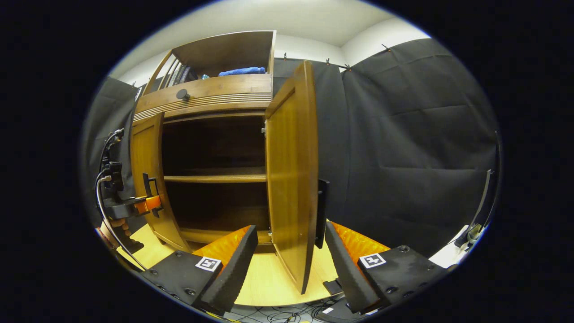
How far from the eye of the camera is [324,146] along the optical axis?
1.068 meters

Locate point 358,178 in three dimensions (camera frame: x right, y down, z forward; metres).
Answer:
(0.546, 0.119, 1.001)

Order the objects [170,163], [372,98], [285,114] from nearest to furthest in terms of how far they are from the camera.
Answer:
1. [285,114]
2. [170,163]
3. [372,98]

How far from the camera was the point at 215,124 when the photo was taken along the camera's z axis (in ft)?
1.795

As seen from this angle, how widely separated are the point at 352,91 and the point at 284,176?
1183mm

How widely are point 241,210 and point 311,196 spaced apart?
0.741m

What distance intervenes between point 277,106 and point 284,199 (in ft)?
0.691

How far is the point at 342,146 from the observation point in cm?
107.3

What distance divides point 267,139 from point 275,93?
761 millimetres

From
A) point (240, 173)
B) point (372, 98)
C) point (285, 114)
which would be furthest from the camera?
point (372, 98)

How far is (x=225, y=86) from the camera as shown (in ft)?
1.218

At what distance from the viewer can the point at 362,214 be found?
0.937 meters

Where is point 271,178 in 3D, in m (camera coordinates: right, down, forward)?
(-0.044, 0.040, 0.382)

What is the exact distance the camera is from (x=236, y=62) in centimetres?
61.0

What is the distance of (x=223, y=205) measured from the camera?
31.03 inches

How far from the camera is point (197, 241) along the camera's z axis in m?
0.416

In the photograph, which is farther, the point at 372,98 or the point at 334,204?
the point at 334,204

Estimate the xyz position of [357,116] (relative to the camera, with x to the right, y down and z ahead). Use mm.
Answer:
(556, -436, 986)

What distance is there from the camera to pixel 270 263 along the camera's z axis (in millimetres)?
451

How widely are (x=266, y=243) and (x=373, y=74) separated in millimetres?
1371

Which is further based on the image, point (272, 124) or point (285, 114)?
point (272, 124)

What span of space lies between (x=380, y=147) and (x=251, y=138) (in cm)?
82.5

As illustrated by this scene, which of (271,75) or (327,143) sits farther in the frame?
(327,143)
